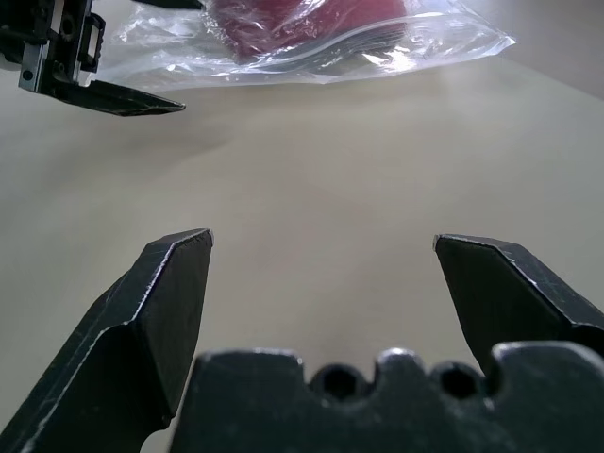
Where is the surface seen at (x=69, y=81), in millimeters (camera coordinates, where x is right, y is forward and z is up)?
(-137, 221, 87)

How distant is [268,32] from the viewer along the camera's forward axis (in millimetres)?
287

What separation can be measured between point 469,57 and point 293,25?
13.6cm

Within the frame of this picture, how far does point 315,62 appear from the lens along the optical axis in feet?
0.94

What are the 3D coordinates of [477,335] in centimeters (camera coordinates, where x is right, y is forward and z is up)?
(4.0, 8.1, -2.4)

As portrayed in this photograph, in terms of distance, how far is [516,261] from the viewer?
0.232 ft

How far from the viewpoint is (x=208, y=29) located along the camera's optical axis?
31.5 centimetres

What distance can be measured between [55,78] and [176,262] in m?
0.21

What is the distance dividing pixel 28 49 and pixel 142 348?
221 millimetres

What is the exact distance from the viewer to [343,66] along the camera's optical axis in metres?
0.28

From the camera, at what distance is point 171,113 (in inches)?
10.57

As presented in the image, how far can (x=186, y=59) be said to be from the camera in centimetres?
30.2

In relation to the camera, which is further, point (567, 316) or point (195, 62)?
point (195, 62)

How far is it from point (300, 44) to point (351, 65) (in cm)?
4.3

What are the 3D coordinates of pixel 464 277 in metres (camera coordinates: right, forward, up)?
(0.039, 0.087, -0.012)

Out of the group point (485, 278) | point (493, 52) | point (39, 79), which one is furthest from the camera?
point (493, 52)

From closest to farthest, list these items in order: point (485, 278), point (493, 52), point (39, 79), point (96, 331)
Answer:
point (96, 331), point (485, 278), point (39, 79), point (493, 52)

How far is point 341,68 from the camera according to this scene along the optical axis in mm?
281

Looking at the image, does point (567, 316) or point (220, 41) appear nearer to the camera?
point (567, 316)

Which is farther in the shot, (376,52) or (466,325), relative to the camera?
(376,52)

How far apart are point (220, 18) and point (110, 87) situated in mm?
120

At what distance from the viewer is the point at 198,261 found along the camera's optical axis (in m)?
0.09
